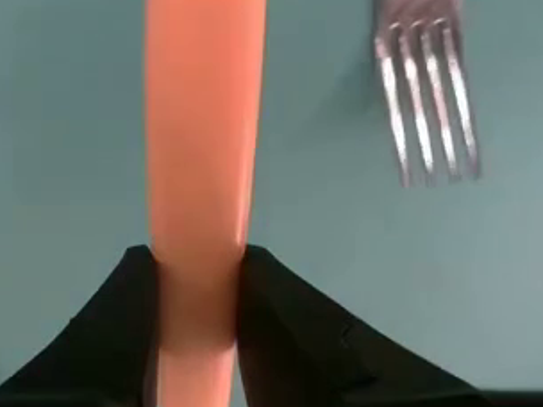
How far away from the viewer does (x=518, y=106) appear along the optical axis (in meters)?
0.199

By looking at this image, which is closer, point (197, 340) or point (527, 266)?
point (197, 340)

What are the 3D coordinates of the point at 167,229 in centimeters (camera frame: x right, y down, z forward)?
(-1.6, 0.4, 9.0)

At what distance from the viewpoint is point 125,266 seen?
0.093m

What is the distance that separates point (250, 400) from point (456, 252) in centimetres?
13.6

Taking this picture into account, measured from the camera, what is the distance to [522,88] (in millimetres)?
197

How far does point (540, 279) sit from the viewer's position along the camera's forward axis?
0.745ft

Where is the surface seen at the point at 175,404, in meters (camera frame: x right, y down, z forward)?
(-0.017, 0.036, 0.104)

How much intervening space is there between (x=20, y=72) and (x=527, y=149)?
6.30 inches

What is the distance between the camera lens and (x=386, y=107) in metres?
0.183

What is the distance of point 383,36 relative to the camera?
0.174 metres

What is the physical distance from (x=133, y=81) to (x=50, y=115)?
0.080 ft

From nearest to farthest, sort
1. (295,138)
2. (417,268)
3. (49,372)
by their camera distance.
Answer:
(49,372) < (295,138) < (417,268)

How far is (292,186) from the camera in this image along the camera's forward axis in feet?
0.596

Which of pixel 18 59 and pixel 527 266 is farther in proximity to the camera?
pixel 527 266

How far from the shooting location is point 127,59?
0.152m

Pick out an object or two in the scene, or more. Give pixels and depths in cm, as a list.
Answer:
- light orange fork [208,75]: 8.2 cm

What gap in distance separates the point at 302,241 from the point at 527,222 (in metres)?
0.080
